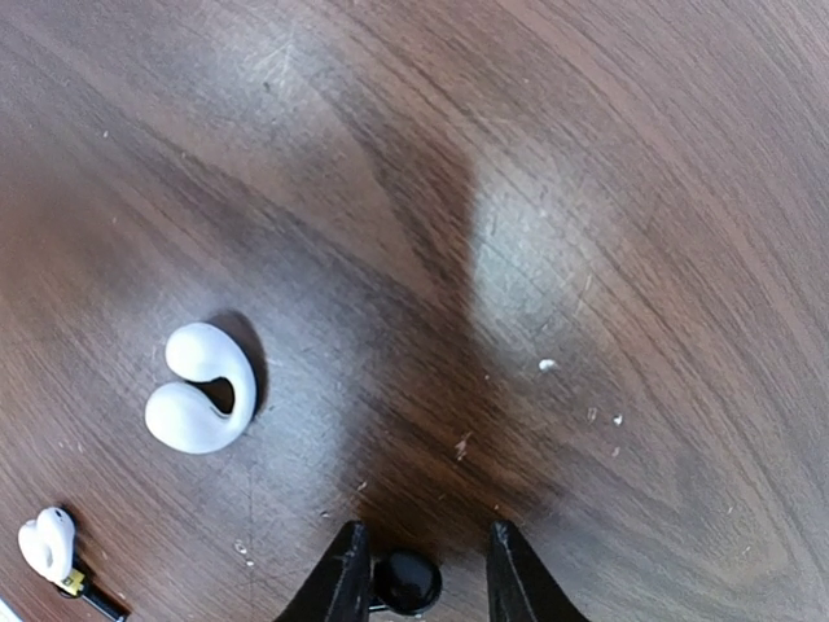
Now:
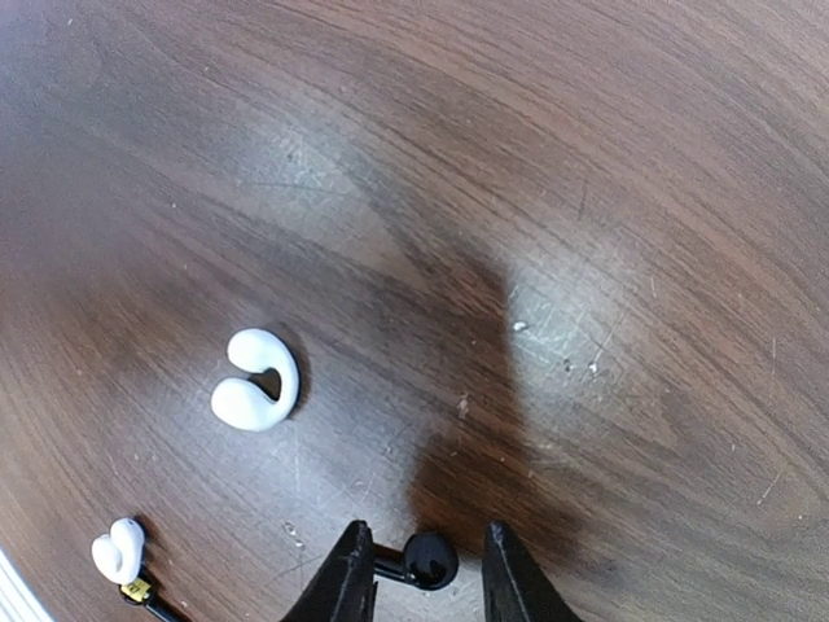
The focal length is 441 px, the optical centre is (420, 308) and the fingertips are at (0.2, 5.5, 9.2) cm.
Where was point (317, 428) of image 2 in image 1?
[277, 449]
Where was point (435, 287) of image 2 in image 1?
[449, 300]
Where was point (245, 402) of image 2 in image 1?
[189, 417]
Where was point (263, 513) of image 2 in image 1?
[209, 528]
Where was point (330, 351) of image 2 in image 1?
[300, 361]
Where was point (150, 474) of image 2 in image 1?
[77, 465]
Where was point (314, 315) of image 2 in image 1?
[281, 312]
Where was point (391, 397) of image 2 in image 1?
[374, 427]
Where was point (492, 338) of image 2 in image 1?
[511, 375]
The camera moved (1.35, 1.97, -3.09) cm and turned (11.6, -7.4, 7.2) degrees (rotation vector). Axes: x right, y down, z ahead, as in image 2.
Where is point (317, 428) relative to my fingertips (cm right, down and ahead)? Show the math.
In image 1: (277, 449)
Lens distortion: small
Without the rotation = (277, 449) rotated by (-11.6, 7.4, -7.2) degrees = (353, 564)
Shift in y = 564 − 428 = 136 px
Pixels from centre = 564 − 308 = 256 px
Depth = (focal length × move down − pixels from centre × move ahead) / shift = (441 × 1.97 − 256 × (-3.09)) / 136 = (868.77 − (-791.04)) / 136 = 1659.81 / 136 = 12.2 cm
Right of the camera ≈ -3.0 cm
Down from the camera ≈ 3.5 cm
From the fingertips = (right, down, depth) − fingertips = (-3.0, 3.5, 12.2) − (0.2, 5.5, 9.2) = (-3.2, -2.0, 3.0) cm
Would closing now pinch that exact spot? no
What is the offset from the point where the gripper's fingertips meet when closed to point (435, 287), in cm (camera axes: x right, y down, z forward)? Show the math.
In image 1: (449, 300)
Lens distortion: small
Without the rotation = (449, 300) rotated by (-11.6, 7.4, -7.2) degrees = (512, 383)
Shift in y = 383 − 287 = 96 px
Pixels from centre = 383 − 308 = 75 px
Depth = (focal length × move down − pixels from centre × move ahead) / shift = (441 × 1.97 − 75 × (-3.09)) / 96 = (868.77 − (-231.75)) / 96 = 1100.52 / 96 = 11.5 cm
Right of the camera = (x − centre x) × depth / focal length = (435 − 420) × 11.5 / 441 = 0.4 cm
Down from the camera = (y − centre y) × depth / focal length = (287 − 308) × 11.5 / 441 = -0.5 cm
From the fingertips = (right, down, depth) − fingertips = (0.4, -0.5, 11.5) − (0.2, 5.5, 9.2) = (0.2, -6.0, 2.3) cm
Would closing now pinch that exact spot? no
